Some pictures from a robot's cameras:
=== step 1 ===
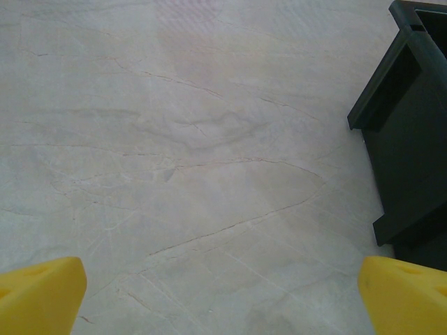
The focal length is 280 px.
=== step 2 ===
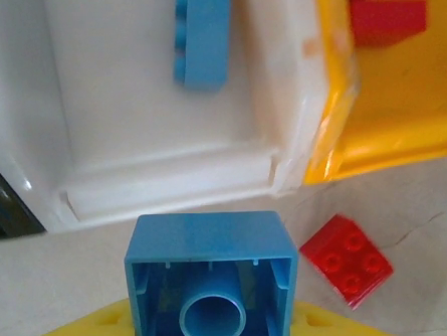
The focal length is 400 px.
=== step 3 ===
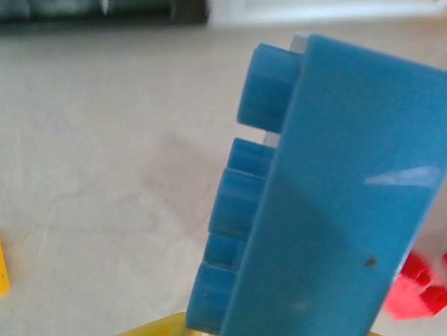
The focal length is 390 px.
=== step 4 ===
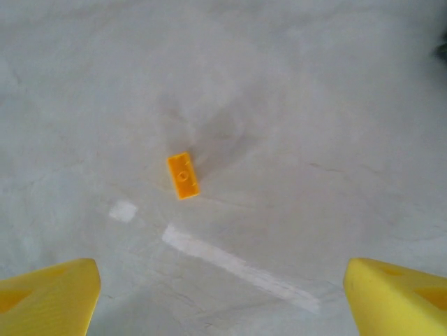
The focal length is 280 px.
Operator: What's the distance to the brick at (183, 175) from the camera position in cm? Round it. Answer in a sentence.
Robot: It's roughly 20 cm from the lens.
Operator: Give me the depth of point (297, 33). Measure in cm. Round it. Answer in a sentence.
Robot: It's 19 cm away.
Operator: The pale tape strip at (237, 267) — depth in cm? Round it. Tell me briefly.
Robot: Maybe 22 cm.
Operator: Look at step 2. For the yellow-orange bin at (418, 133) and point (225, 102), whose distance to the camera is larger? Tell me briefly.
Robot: Point (225, 102), by depth.
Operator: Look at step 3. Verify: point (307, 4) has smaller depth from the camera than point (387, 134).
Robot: No
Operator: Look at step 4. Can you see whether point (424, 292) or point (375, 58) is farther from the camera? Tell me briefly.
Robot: Point (375, 58).
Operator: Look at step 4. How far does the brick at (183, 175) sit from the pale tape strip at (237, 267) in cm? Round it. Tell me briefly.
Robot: roughly 9 cm
